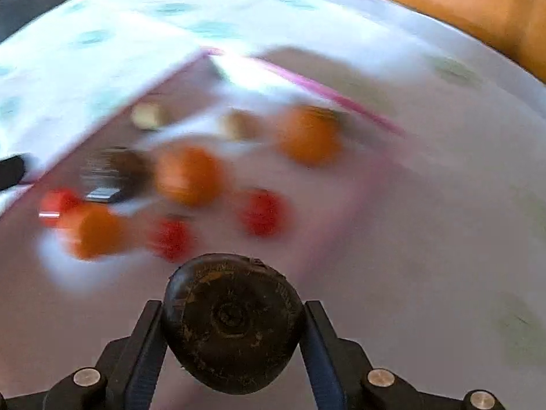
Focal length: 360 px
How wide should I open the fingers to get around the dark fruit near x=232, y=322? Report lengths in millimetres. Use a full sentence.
The true width of the dark fruit near x=232, y=322 is 45 millimetres.
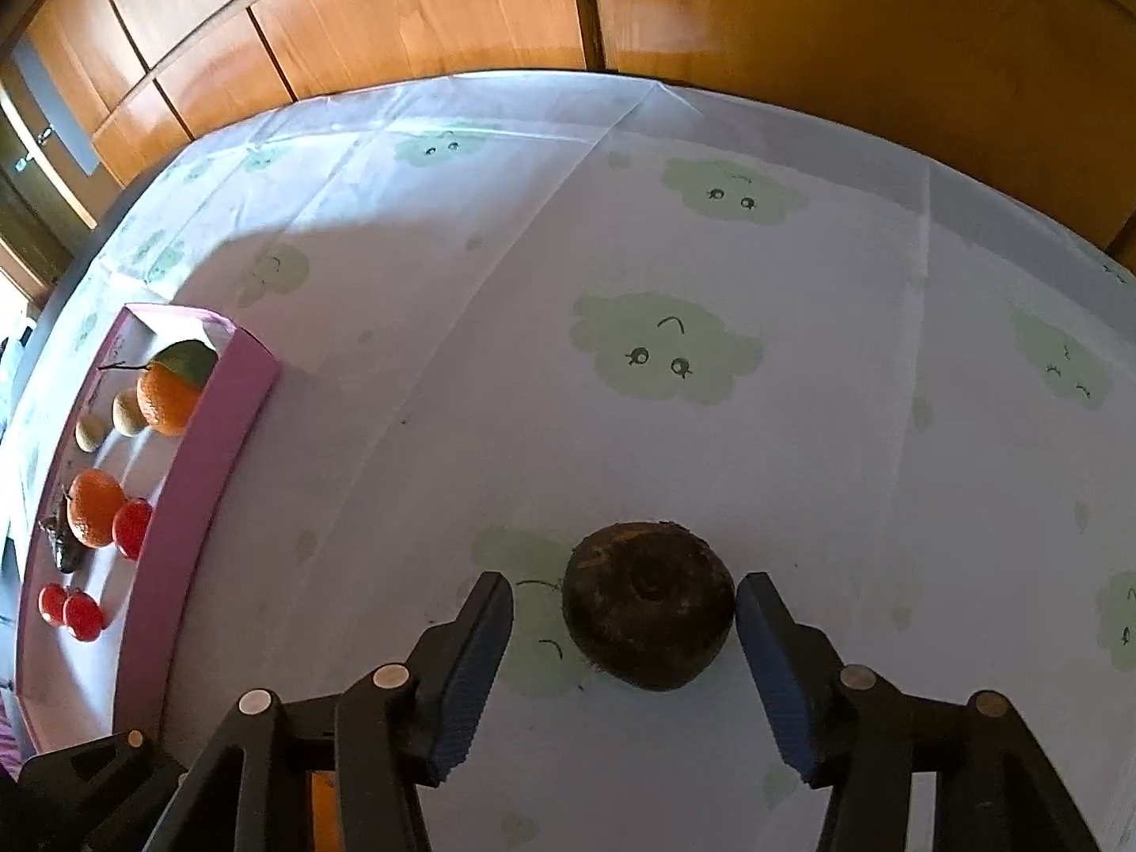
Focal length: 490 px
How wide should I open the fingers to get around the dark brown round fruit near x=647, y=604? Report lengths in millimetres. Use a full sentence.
The true width of the dark brown round fruit near x=647, y=604 is 46 millimetres.
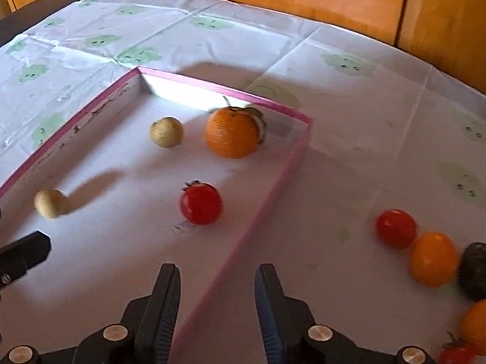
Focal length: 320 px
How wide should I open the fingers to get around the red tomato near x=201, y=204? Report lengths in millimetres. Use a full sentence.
The true width of the red tomato near x=201, y=204 is 30 millimetres.
